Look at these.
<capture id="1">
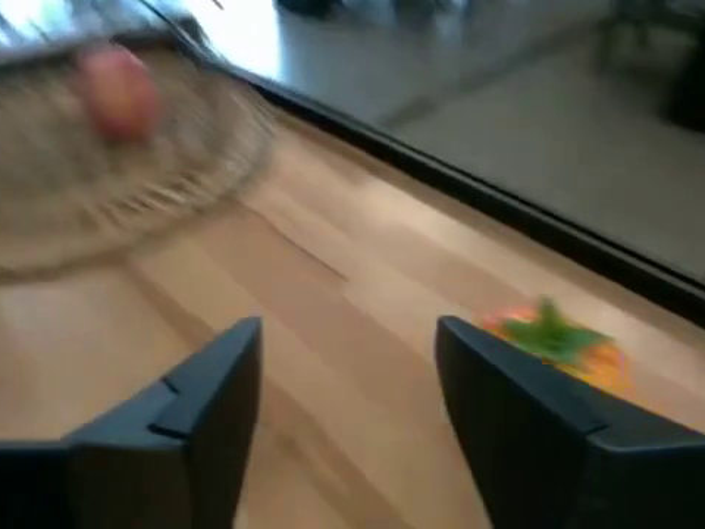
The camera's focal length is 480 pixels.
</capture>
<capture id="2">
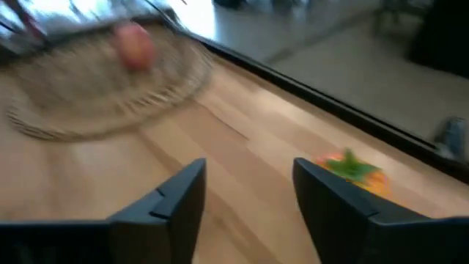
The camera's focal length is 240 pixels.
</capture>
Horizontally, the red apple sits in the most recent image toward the left.
